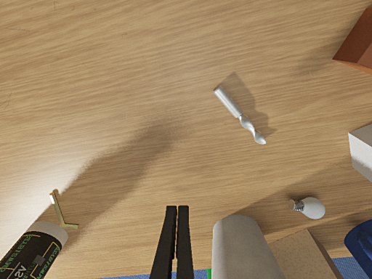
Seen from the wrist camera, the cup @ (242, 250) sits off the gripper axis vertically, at 84 mm down.
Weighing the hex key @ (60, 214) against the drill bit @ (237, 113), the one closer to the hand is the drill bit.
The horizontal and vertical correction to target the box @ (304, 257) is 155 mm to the right and 128 mm down.
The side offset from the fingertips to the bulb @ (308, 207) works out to 144 mm to the right.
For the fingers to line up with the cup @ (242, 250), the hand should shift 66 mm to the right.
